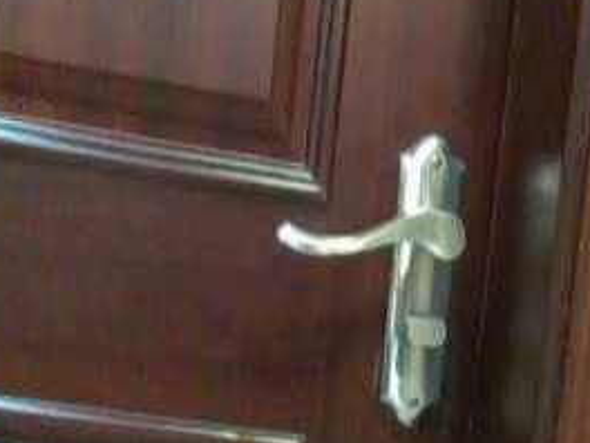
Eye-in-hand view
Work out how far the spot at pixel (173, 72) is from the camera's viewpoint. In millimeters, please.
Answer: roughly 482 mm
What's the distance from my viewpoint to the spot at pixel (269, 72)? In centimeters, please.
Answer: roughly 48.9 cm
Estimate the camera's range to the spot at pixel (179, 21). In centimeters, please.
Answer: roughly 48.1 cm
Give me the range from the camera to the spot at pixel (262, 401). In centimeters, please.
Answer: roughly 49.4 cm
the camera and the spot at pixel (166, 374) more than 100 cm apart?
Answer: nope
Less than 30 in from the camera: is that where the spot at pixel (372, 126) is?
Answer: yep
